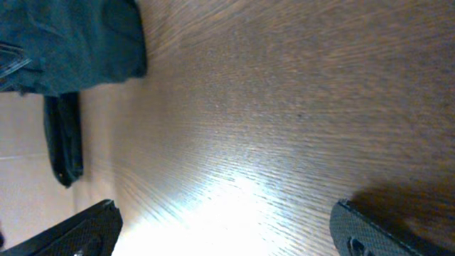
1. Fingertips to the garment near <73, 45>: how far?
about 259 mm
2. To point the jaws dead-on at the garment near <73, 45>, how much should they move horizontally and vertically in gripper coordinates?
left 167 mm, up 48 mm
